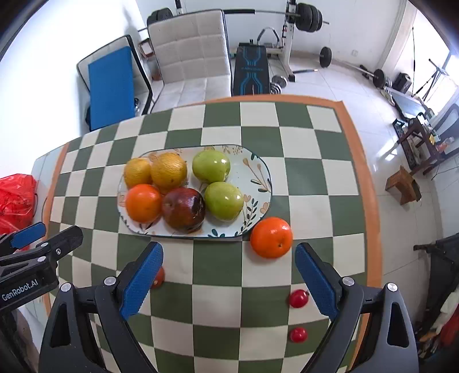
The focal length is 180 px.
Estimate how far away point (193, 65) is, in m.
0.763
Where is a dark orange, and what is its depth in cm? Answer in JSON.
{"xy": [271, 237], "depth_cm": 22.4}
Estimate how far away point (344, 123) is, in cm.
33.1
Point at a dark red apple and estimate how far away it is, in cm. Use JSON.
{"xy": [184, 206], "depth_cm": 23.0}
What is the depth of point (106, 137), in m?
0.376
